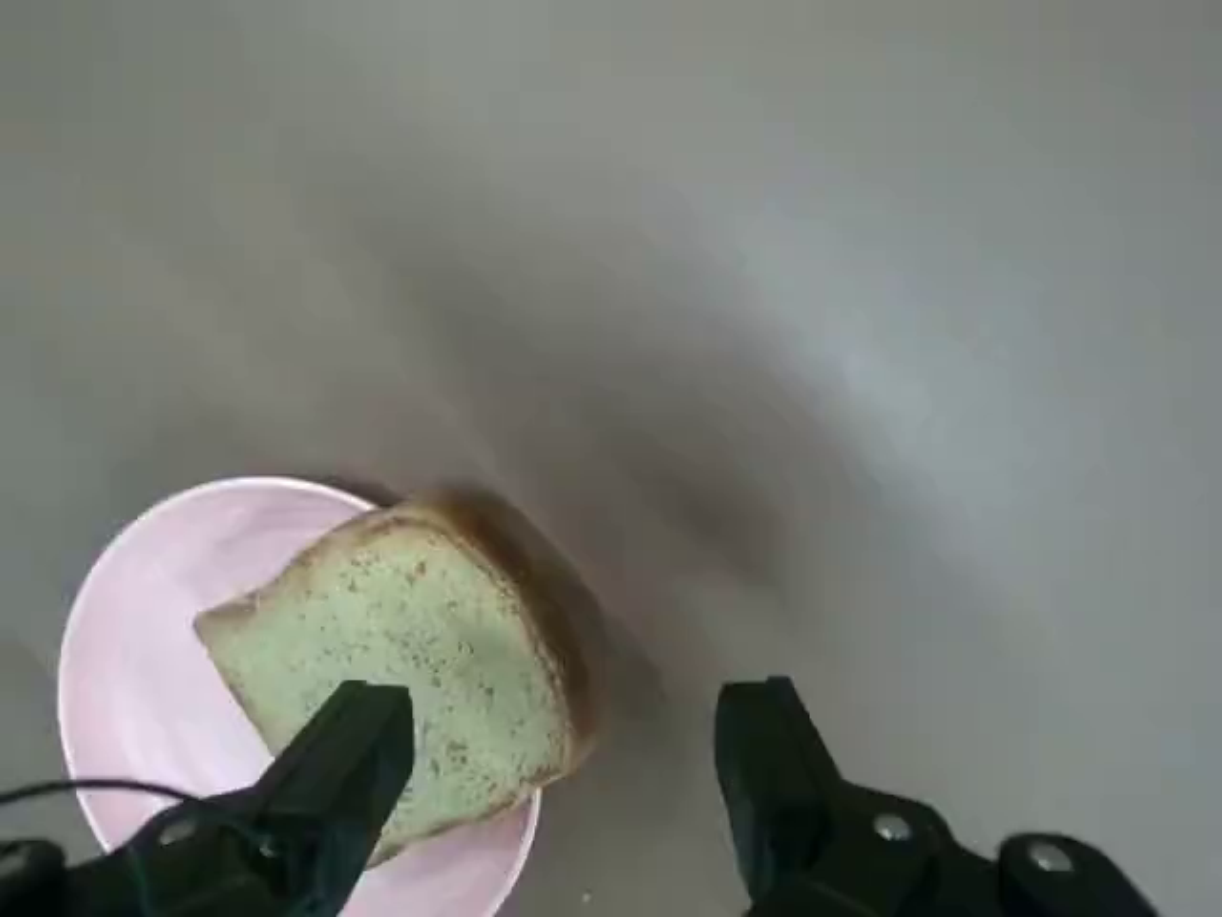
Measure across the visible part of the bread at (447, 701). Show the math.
Actual span ≈ 10.6 cm
Opposite edges: (337, 530), (514, 805)
Apparent span = √((514 − 337)² + (805 − 530)²) = 327 px
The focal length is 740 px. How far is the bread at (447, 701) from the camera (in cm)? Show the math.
Distance = focal length × actual span / apparent span = 740 × 10.6 / 327 = 24.0 cm
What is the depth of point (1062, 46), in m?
0.226
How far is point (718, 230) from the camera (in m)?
0.251
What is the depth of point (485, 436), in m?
0.275
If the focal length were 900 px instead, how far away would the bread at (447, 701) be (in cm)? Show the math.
Distance = focal length × actual span / apparent span = 900 × 10.6 / 327 = 29.2 cm
